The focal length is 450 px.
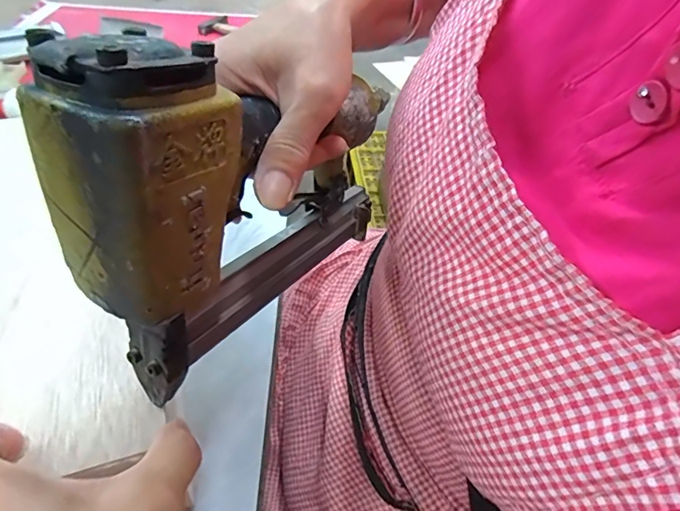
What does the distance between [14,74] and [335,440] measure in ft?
2.453

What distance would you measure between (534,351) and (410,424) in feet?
0.538

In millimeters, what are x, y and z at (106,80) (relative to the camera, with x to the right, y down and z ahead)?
(-69, -52, 129)

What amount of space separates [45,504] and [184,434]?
0.194 ft

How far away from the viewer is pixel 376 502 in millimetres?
335

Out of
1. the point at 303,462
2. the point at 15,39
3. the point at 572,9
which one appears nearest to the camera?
the point at 572,9

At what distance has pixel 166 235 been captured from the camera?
16.1 cm

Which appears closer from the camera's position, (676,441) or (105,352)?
(676,441)

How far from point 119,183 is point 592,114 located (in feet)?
0.513

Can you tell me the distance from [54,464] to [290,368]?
0.740 ft

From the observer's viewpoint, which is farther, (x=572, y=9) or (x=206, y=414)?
(x=206, y=414)

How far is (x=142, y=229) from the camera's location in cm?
15.2

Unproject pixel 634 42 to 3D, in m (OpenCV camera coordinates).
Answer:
(0.093, -0.068, 0.138)

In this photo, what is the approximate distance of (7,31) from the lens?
770 millimetres

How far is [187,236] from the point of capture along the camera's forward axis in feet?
0.559

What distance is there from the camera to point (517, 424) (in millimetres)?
155

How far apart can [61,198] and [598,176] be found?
0.601 ft

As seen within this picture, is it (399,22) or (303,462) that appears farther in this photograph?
(303,462)

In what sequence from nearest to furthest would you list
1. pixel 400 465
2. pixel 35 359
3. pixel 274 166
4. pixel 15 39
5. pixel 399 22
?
pixel 274 166 < pixel 35 359 < pixel 399 22 < pixel 400 465 < pixel 15 39

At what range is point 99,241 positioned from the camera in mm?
159

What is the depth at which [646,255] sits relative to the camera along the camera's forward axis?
132mm

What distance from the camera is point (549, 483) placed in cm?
14.9

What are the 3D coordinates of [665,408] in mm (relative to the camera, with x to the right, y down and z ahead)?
(84, 39, 122)
